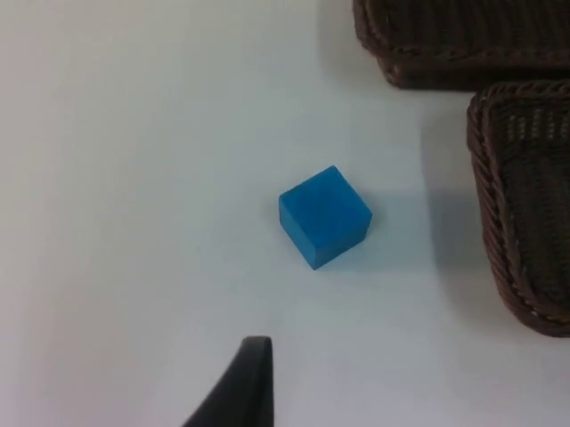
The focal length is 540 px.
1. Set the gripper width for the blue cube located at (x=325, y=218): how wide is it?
It's about 6.0 centimeters across.
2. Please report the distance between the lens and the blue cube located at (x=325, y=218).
Looks like 38.3 centimeters.
